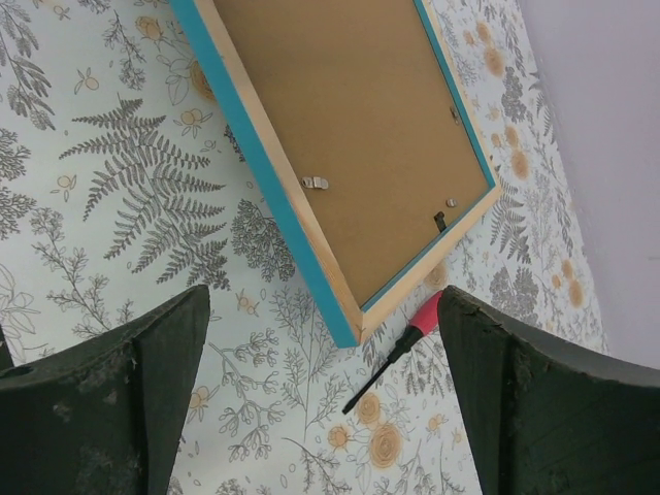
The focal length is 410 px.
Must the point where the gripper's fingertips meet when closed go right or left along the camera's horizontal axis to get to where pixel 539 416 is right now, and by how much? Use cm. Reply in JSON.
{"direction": "right", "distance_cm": 4.5}

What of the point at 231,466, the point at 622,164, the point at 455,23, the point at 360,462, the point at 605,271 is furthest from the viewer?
the point at 605,271

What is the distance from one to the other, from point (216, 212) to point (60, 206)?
10.3 cm

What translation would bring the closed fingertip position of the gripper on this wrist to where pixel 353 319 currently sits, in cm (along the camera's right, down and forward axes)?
(1.8, 2.7, 10.8)

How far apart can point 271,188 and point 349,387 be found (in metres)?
0.21

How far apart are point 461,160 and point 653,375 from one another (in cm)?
40.6

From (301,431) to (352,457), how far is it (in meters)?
0.06

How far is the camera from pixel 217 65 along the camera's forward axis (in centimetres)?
23.4

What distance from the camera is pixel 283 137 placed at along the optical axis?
0.899 ft

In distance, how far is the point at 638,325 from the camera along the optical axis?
61.7 cm

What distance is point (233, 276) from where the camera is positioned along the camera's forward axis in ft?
1.04

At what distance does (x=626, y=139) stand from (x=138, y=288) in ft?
2.13

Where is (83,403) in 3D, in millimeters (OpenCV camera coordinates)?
(-45, 28, 73)

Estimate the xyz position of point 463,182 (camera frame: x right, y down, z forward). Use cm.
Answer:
(14.8, -7.3, 44.0)

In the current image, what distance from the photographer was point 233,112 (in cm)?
24.0

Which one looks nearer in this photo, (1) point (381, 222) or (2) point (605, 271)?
(1) point (381, 222)

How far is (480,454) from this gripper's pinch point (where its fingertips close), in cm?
7.1

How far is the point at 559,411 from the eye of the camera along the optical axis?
0.07m

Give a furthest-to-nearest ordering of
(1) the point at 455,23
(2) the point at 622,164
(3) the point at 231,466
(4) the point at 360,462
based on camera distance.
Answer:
(2) the point at 622,164, (1) the point at 455,23, (4) the point at 360,462, (3) the point at 231,466

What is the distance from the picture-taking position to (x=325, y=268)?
0.824ft

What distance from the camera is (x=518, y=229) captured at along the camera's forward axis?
53.7 cm

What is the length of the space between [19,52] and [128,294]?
171mm

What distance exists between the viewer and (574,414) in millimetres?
69

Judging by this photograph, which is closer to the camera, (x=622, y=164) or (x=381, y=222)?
(x=381, y=222)

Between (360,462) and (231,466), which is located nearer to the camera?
(231,466)

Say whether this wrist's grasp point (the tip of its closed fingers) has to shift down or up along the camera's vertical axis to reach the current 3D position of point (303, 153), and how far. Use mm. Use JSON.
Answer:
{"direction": "up", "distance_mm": 85}

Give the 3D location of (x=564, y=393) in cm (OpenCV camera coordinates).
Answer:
(4.2, 2.6, 7.2)
